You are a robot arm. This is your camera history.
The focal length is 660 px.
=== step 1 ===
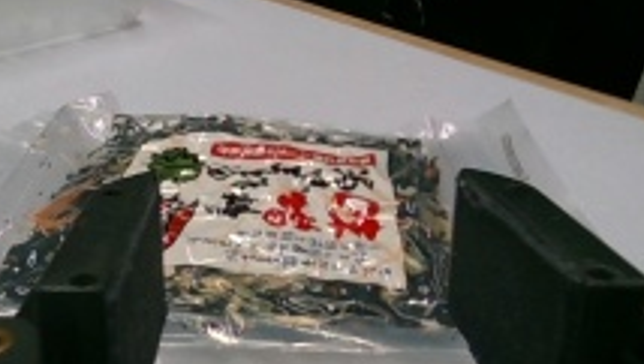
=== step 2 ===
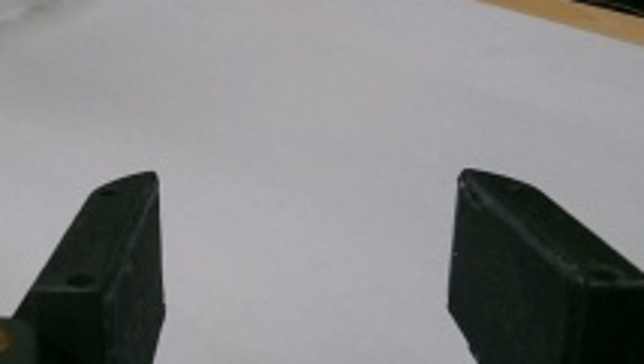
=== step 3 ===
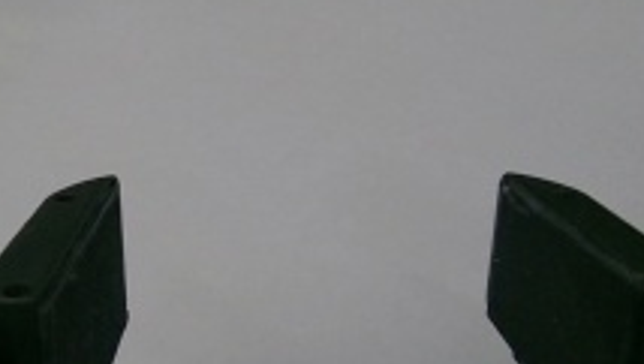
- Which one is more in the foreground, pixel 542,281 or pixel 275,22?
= pixel 542,281
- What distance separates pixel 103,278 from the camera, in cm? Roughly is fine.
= 8
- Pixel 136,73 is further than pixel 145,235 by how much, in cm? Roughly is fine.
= 7
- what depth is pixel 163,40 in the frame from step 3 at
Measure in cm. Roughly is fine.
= 30
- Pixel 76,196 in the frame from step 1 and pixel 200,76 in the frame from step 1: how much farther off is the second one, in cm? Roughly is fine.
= 16
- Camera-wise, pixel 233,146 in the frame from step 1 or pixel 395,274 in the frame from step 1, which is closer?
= pixel 395,274 in the frame from step 1
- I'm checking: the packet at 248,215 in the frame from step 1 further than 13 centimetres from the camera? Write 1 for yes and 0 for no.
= 1
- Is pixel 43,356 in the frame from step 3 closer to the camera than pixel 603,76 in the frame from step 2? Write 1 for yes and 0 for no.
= 1
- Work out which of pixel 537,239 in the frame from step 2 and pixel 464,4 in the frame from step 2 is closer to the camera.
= pixel 537,239 in the frame from step 2
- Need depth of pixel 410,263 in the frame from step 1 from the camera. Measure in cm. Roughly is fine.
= 25
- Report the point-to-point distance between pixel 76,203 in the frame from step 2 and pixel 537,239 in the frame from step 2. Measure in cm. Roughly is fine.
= 24
